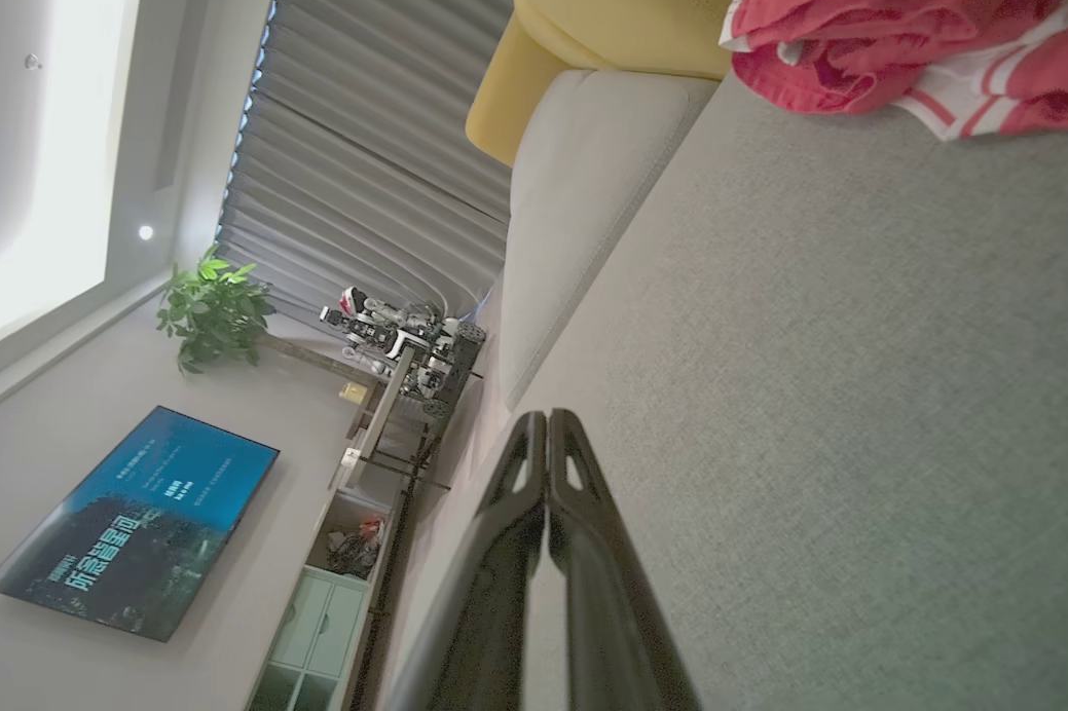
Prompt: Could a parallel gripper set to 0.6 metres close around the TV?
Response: no

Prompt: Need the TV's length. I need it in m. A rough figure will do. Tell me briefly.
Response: In the real world, the longest dimension of the TV is about 1.1 metres.

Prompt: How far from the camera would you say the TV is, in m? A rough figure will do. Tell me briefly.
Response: Along the camera's viewing axis, the TV is 2.1 metres out.

